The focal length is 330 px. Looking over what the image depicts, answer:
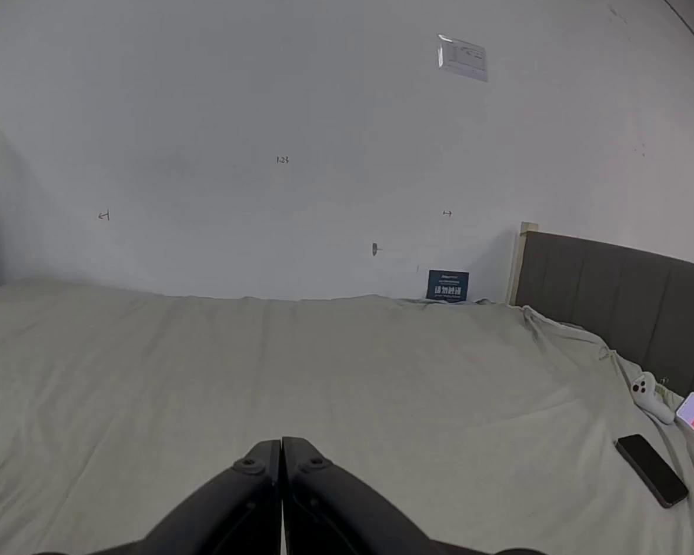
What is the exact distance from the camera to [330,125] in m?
1.070

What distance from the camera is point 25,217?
875mm

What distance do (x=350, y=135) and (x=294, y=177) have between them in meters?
0.244

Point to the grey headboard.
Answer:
(679, 327)

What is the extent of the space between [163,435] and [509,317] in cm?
99.7

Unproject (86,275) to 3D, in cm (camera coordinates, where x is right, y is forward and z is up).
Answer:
(-95.0, 97.8, 2.1)

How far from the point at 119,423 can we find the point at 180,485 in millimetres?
144

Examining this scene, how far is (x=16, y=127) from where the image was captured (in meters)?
0.789

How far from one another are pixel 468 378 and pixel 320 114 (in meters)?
0.923

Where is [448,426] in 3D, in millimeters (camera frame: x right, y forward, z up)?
(155, 449, -213)

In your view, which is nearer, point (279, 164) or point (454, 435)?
point (454, 435)

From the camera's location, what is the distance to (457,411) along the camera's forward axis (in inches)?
19.33

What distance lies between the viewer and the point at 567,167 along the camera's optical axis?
1.292 meters

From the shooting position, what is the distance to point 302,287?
3.784ft

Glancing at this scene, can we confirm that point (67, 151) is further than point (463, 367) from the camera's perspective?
Yes

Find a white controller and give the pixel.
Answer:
(653, 398)

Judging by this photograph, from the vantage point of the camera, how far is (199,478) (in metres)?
0.290

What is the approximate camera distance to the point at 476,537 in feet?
0.850

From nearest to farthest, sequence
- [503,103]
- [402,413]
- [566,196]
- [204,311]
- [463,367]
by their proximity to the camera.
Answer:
[402,413] < [463,367] < [204,311] < [503,103] < [566,196]
